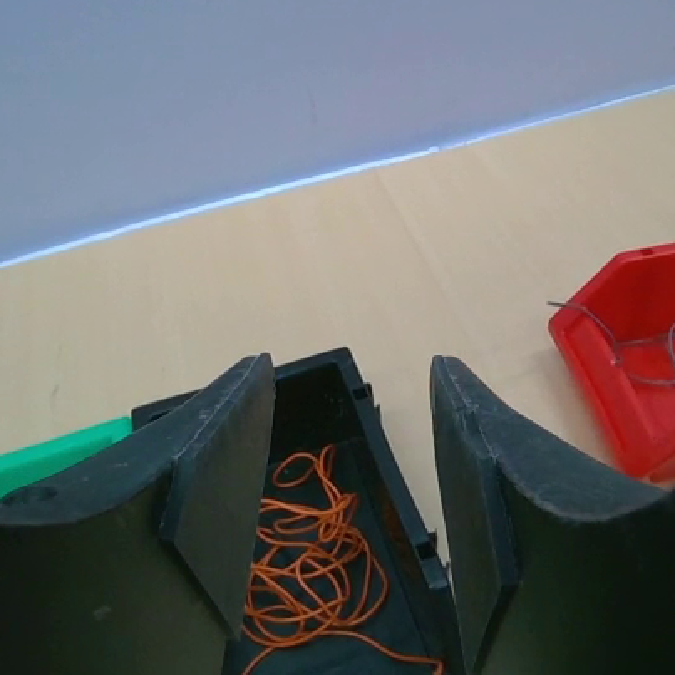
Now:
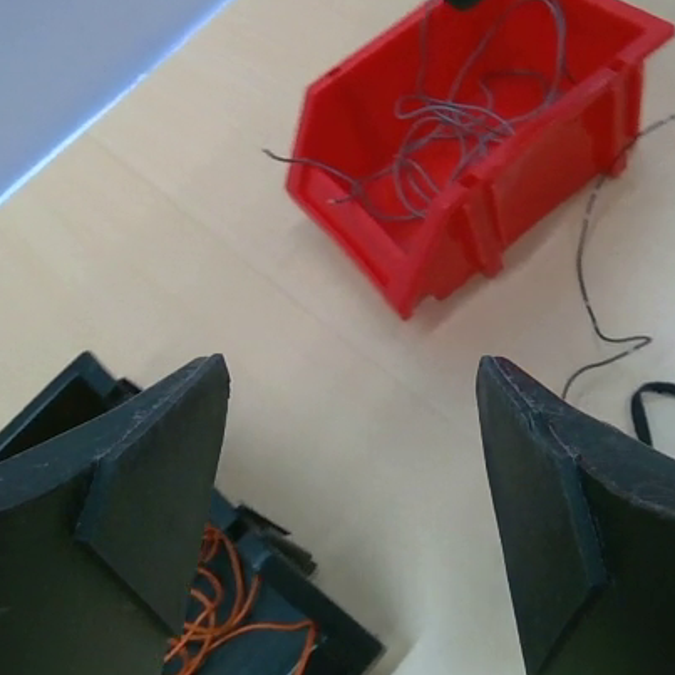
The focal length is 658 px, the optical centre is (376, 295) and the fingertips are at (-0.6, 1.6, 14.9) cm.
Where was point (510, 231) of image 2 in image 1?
out of view
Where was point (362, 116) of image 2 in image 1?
[648, 295]
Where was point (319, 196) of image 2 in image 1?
[583, 344]
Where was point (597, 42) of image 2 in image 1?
out of view
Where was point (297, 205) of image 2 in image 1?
[553, 337]
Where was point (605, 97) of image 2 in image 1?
out of view
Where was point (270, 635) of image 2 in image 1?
[372, 653]
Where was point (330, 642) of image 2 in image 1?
out of view
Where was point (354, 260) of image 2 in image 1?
[593, 407]
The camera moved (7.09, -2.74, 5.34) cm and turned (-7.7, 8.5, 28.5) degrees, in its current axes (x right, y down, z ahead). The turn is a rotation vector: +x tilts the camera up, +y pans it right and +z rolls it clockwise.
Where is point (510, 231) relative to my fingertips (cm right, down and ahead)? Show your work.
Match in image 1: out of view, so can't triangulate
Depth by eye ≈ 34.3 cm
Right of the camera = (x - centre x) × depth / focal length = (510 - 376) × 34.3 / 658 = 7.0 cm
Down from the camera = (y - centre y) × depth / focal length = (231 - 295) × 34.3 / 658 = -3.3 cm
Offset = (right, down, depth) - fingertips = (7.0, -3.3, 34.3) - (-0.6, 1.6, 14.9) = (7.6, -4.9, 19.4) cm
If I closed now, would that point be between the fingertips? no
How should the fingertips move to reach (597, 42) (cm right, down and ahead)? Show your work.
Match in image 1: out of view, so can't triangulate
Depth by eye ≈ 33.5 cm
Right of the camera = (x - centre x) × depth / focal length = (597 - 376) × 33.5 / 658 = 11.3 cm
Down from the camera = (y - centre y) × depth / focal length = (42 - 295) × 33.5 / 658 = -12.9 cm
Offset = (right, down, depth) - fingertips = (11.3, -12.9, 33.5) - (-0.6, 1.6, 14.9) = (11.9, -14.5, 18.6) cm
If I closed now, would that point be between the fingertips? no
